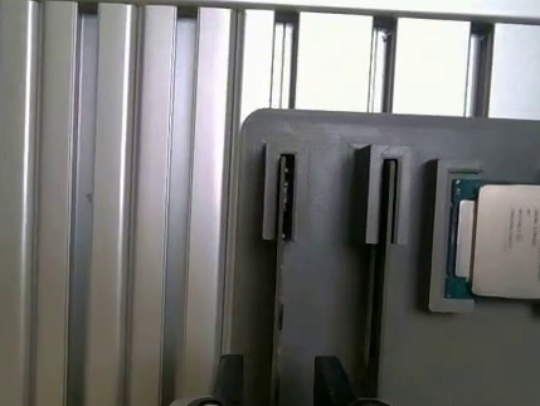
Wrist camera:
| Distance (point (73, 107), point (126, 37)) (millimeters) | 36 |
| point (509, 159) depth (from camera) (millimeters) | 201 |
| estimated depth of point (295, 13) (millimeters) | 206 |
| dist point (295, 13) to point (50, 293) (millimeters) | 152 |
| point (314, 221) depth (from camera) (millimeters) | 196 |
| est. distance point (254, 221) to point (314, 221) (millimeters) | 23 |
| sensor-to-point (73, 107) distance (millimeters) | 199 |
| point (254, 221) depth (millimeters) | 198 |
